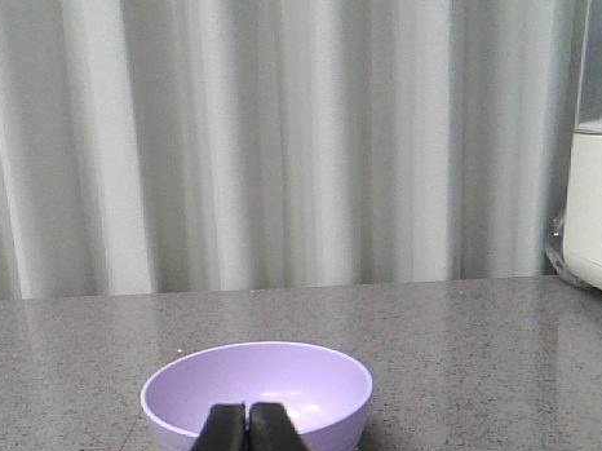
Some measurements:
TCP approach offset of the bowl at (288, 389) - 10.7 inches.
the bowl at (288, 389) horizontal offset from tool tip - Right: 1.1 inches.
